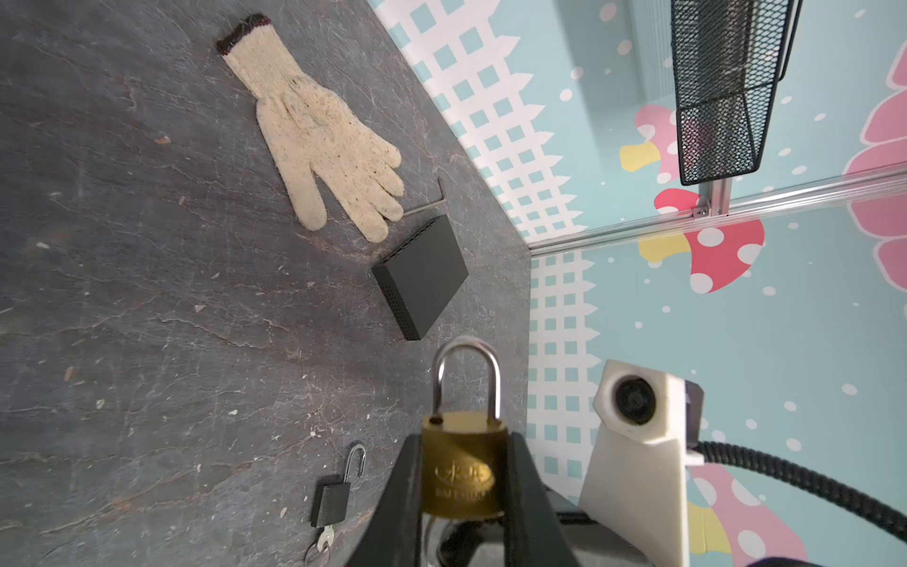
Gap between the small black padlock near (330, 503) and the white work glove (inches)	7.8 inches
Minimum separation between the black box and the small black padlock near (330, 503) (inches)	4.7 inches
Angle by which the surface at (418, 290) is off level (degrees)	1 deg
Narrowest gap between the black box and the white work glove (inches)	0.8 inches
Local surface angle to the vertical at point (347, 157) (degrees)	84 deg
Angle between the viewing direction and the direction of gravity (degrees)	58 deg
